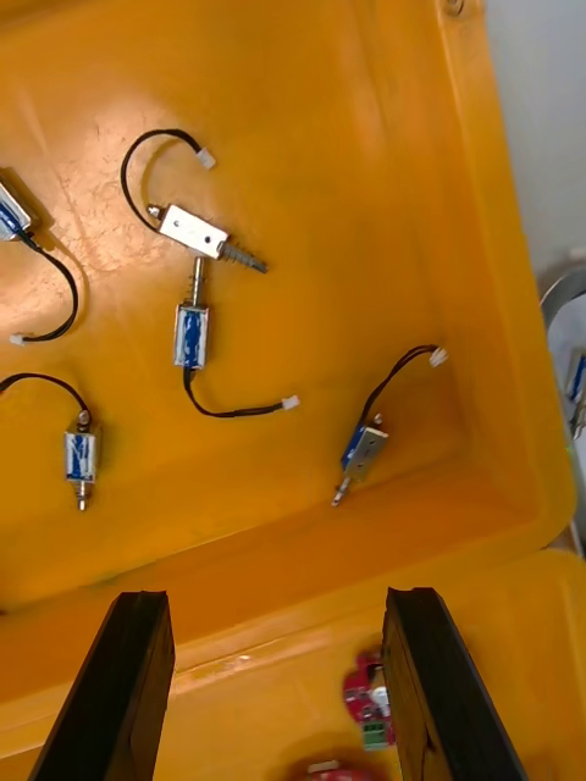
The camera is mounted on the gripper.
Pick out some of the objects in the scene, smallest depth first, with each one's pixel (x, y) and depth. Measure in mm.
- small metal solenoid: [176, 223]; 213 mm
- small metal solenoid: [191, 327]; 229 mm
- small metal solenoid: [81, 439]; 242 mm
- small metal solenoid: [366, 441]; 251 mm
- orange plastic bin: [266, 703]; 322 mm

